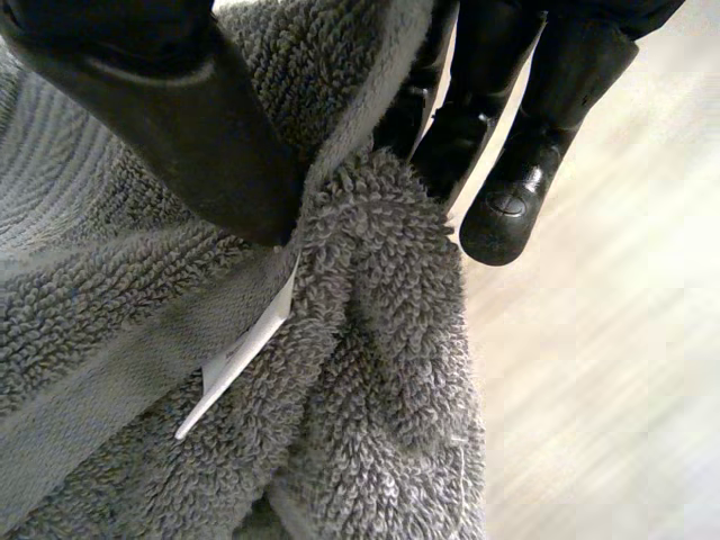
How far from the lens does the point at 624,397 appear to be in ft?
1.46

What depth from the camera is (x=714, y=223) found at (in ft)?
1.47

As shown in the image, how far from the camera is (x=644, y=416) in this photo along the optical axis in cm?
44.2

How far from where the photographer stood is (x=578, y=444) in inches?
17.47

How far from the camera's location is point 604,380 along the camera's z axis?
446 mm

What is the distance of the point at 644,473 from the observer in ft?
1.44

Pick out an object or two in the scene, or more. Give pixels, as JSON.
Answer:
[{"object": "towel", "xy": [371, 371]}, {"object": "white label", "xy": [242, 360]}]
